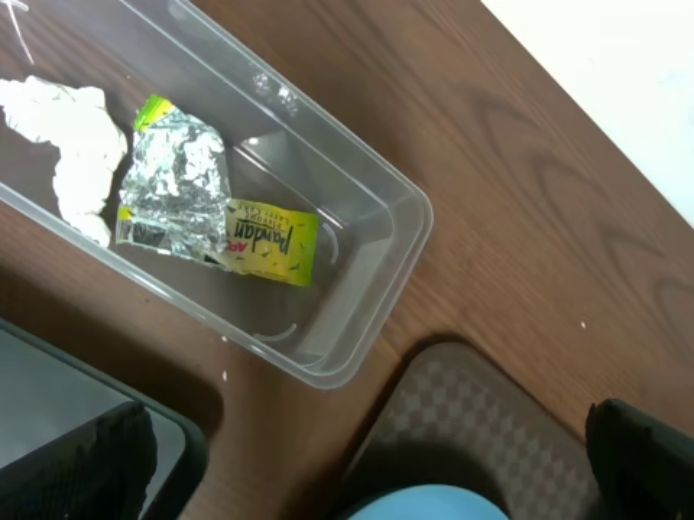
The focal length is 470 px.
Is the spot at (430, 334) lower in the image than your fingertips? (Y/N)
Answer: N.
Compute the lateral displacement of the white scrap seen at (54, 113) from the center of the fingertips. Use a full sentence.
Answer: Seen from the wrist camera, the white scrap seen at (54, 113) is offset from the fingertips by 17.6 centimeters to the left.
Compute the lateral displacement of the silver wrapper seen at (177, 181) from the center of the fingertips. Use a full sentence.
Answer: Seen from the wrist camera, the silver wrapper seen at (177, 181) is offset from the fingertips by 11.8 centimeters to the left.
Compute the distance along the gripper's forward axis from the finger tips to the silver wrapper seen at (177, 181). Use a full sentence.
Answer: The approach depth from the fingertips to the silver wrapper seen at (177, 181) is about 21.1 centimeters.
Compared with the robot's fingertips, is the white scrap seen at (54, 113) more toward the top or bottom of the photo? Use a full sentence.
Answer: The white scrap seen at (54, 113) is closer to the top edge than the robot's fingertips.
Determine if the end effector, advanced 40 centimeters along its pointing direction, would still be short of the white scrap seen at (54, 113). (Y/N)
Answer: N
